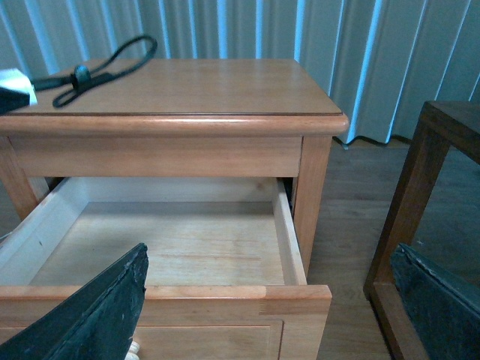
Prompt: I need to line up with the drawer at x=229, y=295. How far sideways? Give it in millimetres. Digits only. Use signs: + is right.
Response: -18

Prompt: Which direction along the image's vertical axis must the gripper shift to point at the drawer at x=229, y=295?
Response: down

Prompt: Need depth of the drawer at x=229, y=295 from the camera. Give it in millimetres. Digits only.
Response: 252

